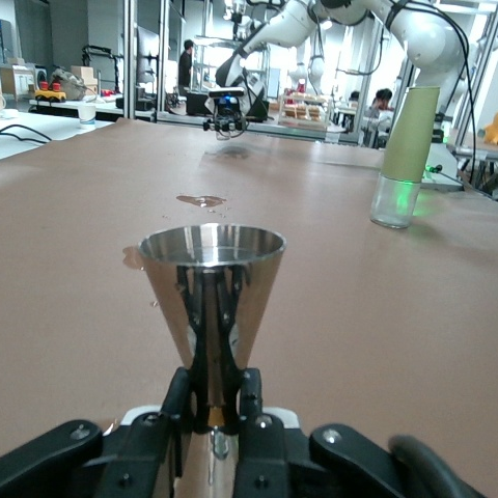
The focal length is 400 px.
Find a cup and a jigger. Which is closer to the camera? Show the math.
Cup: pixel (408, 145), depth ~ 66.7 cm
Jigger: pixel (212, 272), depth ~ 10.8 cm
Depths: 10.8 < 66.7
Closer to the camera: jigger
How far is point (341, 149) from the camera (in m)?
1.616
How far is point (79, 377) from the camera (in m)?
0.288
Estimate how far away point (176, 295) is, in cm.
11.4
